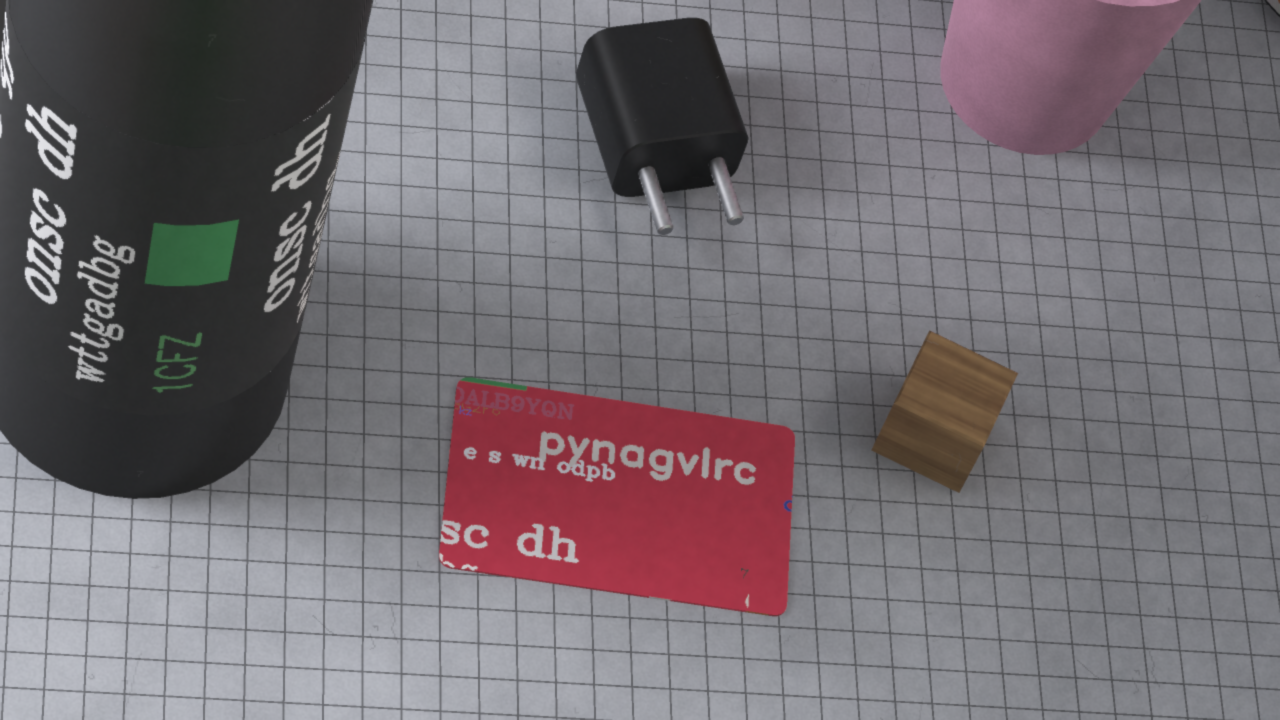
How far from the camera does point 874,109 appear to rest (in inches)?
40.38

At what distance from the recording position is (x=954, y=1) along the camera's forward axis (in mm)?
1013

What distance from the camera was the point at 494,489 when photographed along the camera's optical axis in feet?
3.091

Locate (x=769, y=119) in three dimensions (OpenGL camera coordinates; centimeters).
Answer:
(3.4, 6.3, -101.7)

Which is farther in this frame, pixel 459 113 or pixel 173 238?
pixel 459 113

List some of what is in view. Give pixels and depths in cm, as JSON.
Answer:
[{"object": "cube", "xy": [944, 411], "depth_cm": 95.0}, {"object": "card", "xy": [618, 497], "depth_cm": 94.8}]

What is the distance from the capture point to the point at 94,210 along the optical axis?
2.700ft

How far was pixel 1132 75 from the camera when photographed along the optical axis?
0.997 meters

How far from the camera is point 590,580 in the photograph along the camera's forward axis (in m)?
0.934

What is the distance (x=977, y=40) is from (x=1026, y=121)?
2.8 centimetres

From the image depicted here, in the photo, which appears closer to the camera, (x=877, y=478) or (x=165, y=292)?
(x=165, y=292)

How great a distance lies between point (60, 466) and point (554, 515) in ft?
0.394

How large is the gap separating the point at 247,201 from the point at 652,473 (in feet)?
0.557

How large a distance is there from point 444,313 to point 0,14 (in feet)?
0.454

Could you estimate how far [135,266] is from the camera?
0.836m

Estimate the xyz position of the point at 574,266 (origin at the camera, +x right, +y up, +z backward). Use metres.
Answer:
(-0.017, 0.024, -0.982)

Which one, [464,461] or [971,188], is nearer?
[464,461]

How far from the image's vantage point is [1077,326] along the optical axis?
100.2 centimetres
